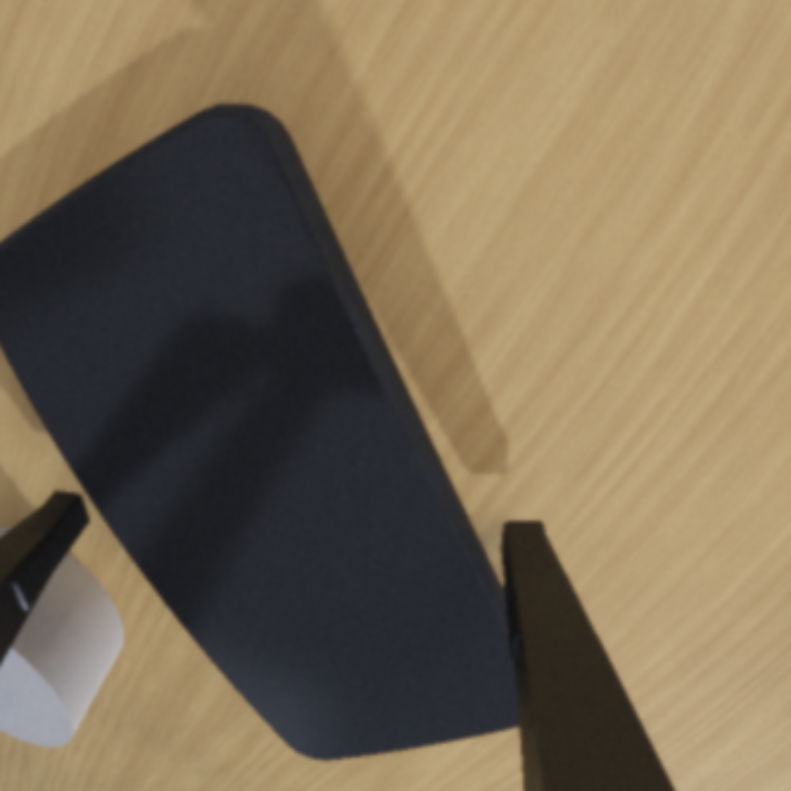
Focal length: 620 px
(1) In its own camera frame, must the tool tip rise or drop to point straight at the cap?
Solution: down
(2) What's the sideways correction so the jaws line up with the cap? (Unit: centimeters)
Solution: left 5.1cm
(3) If I'm the end effector, what's the offset to the phone from my fingertips? (Unit: centimeters)
Solution: left 0.2cm, up 1.9cm and forward 0.0cm
